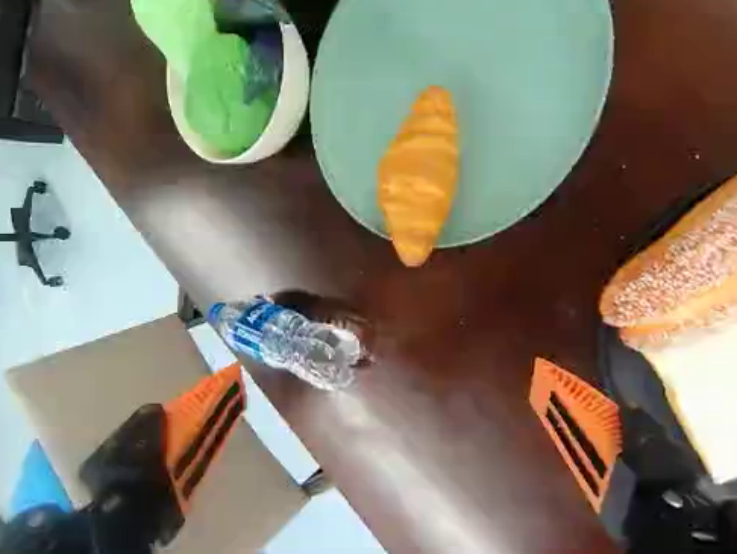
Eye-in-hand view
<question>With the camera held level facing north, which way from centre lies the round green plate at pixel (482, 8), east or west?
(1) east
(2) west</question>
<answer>(1) east</answer>
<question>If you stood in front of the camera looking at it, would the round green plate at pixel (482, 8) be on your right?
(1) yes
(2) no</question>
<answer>(2) no</answer>
